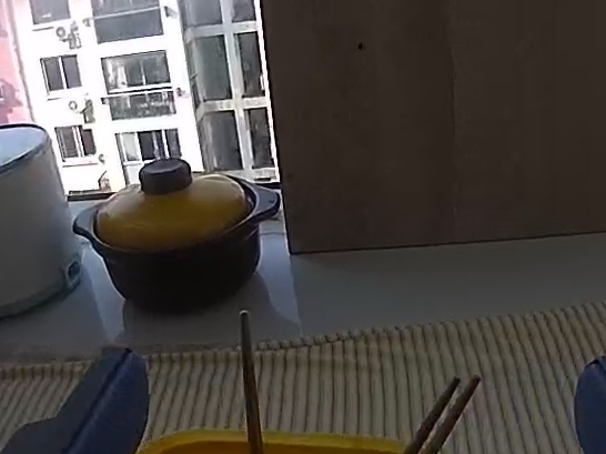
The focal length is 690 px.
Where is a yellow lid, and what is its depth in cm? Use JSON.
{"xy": [173, 208], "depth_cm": 59.5}
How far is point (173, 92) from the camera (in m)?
0.77
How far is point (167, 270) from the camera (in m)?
0.59
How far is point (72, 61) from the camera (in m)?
0.75
